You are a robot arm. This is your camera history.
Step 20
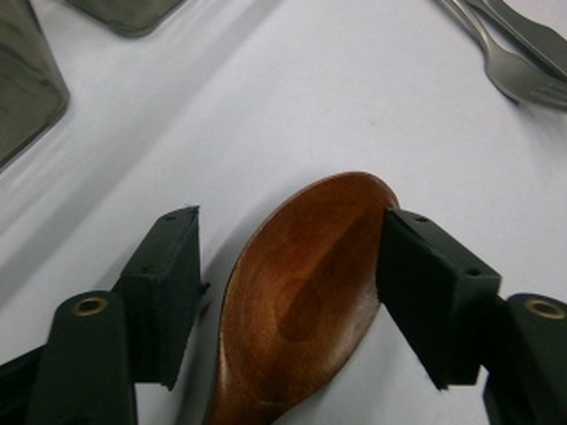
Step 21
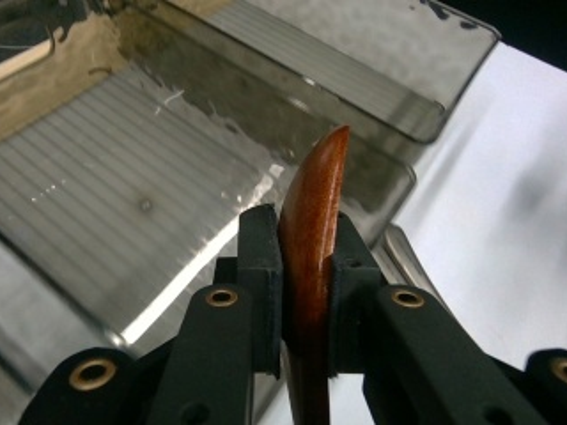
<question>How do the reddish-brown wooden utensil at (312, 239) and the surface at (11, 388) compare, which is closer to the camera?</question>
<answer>the reddish-brown wooden utensil at (312, 239)</answer>
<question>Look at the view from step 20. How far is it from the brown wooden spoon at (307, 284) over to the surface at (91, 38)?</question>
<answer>roughly 4.8 inches</answer>
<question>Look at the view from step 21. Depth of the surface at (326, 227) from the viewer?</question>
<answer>roughly 3.2 inches</answer>
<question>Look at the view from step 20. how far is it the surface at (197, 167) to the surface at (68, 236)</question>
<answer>roughly 1.7 inches</answer>
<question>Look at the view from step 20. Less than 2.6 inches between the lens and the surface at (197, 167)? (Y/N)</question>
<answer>N</answer>
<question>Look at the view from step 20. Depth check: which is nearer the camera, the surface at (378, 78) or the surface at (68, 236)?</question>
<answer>the surface at (68, 236)</answer>
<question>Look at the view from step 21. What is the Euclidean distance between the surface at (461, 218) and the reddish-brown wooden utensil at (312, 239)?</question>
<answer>roughly 9.6 inches</answer>
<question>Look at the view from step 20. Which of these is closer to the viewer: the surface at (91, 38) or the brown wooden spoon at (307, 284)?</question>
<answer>the brown wooden spoon at (307, 284)</answer>
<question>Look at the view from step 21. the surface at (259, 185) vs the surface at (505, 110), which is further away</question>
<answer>the surface at (505, 110)</answer>
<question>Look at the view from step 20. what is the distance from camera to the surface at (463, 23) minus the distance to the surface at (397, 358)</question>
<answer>roughly 2.5 inches</answer>
